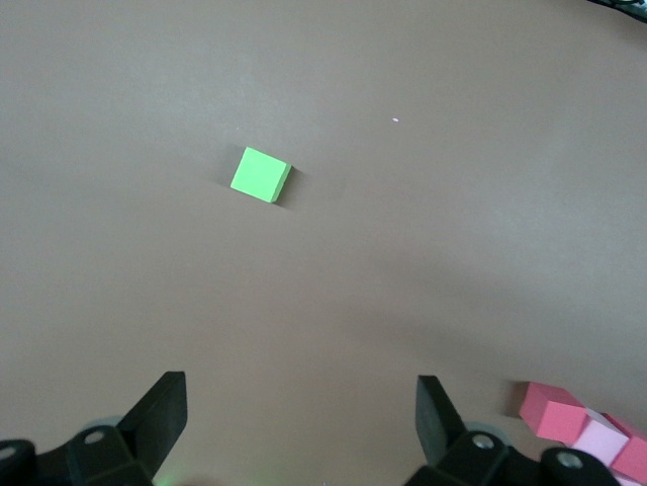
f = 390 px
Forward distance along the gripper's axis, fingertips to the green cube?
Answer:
About 384mm.
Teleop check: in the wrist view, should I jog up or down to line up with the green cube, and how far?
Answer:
Up 128mm.
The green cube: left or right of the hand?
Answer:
Left.
